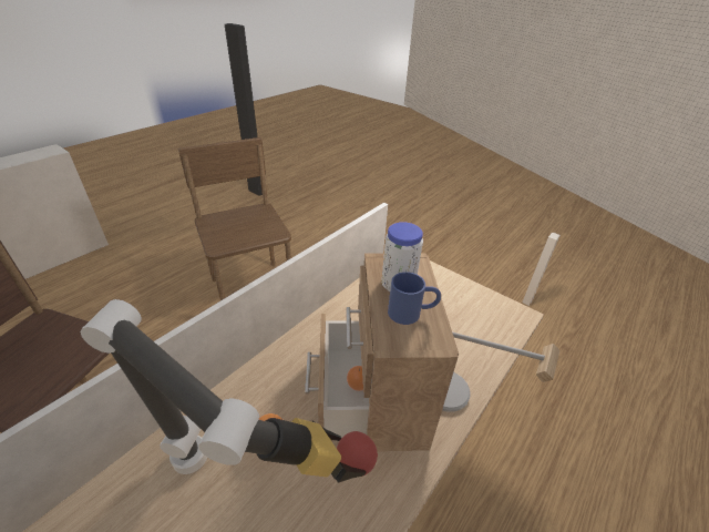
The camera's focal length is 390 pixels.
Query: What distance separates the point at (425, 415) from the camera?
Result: 33.2 inches
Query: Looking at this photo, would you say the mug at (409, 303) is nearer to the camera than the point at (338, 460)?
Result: no
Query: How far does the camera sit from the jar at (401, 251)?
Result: 30.8 inches
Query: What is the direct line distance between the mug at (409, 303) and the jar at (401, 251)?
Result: 4.2 inches
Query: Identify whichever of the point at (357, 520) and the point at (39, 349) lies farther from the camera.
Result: the point at (39, 349)
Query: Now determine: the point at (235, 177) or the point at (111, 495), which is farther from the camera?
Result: the point at (235, 177)
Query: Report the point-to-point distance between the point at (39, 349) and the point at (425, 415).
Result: 56.1 inches
